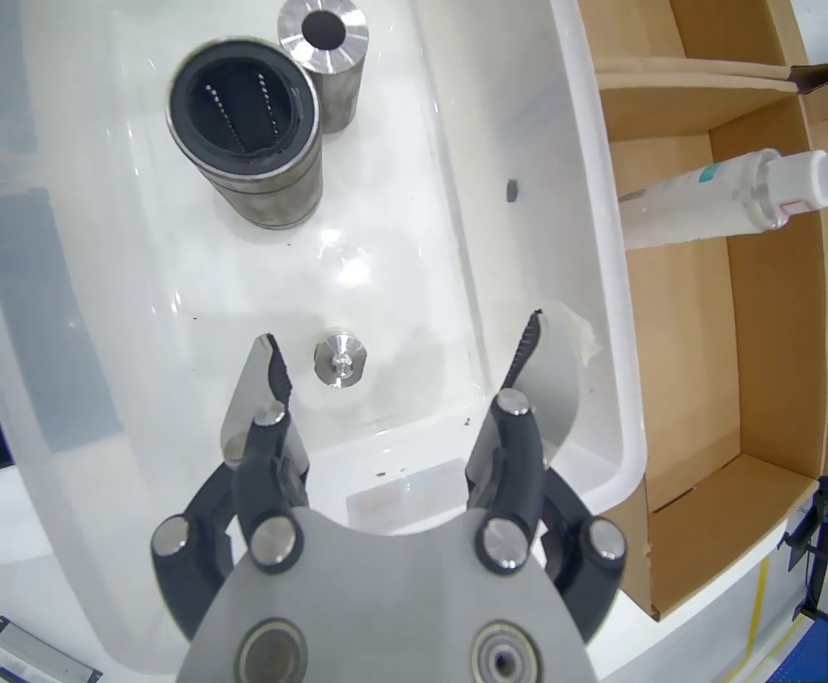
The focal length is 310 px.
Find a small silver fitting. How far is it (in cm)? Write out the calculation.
Position in the image: (340, 363)
Opposite edges: (332, 386), (345, 333)
Apparent size = sqrt((345 - 332)**2 + (386 - 333)**2) = 55 px
True size ~ 3.2 cm
Depth = focal length * true size / apparent size = 310 * 3.2 / 55 = 18.0 cm
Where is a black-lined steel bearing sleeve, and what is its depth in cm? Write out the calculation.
Position in the image: (248, 162)
Opposite edges: (203, 176), (311, 81)
Apparent size = sqrt((311 - 203)**2 + (176 - 81)**2) = 144 px
True size ~ 5.0 cm
Depth = focal length * true size / apparent size = 310 * 5.0 / 144 = 10.8 cm
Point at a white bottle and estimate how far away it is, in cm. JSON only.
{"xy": [713, 193], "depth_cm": 14.2}
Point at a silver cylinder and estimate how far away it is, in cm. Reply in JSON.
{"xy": [326, 59], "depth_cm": 12.5}
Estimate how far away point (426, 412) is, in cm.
20.2
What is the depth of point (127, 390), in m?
0.161
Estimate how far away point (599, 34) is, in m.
0.205
